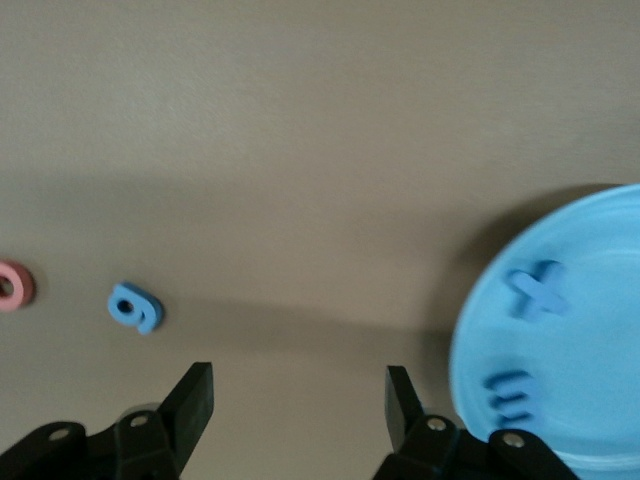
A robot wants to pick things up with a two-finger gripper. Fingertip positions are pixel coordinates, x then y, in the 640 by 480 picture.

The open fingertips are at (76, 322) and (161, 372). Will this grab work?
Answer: No

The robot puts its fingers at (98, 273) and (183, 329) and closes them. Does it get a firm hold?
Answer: Yes

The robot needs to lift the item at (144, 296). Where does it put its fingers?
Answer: [[125, 333], [152, 277]]

